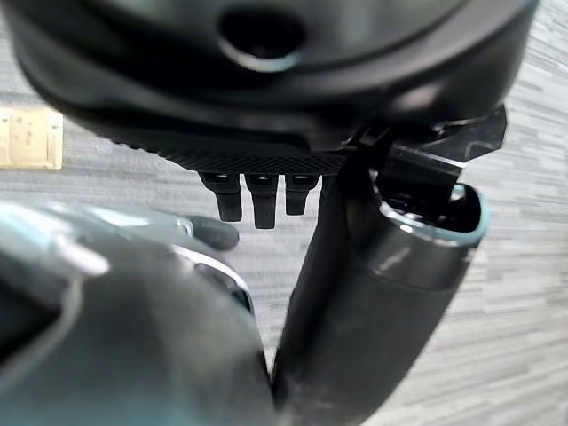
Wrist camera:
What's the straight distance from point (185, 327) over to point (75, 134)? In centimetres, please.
approx 55.9 centimetres
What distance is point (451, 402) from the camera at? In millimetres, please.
Somewhere near 769 millimetres.
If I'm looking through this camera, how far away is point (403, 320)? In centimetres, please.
I'd estimate 6.9 centimetres.
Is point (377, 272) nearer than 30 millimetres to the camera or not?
No.
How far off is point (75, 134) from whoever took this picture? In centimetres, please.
48.9 centimetres, roughly.
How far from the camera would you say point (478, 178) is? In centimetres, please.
77.1 centimetres from the camera.
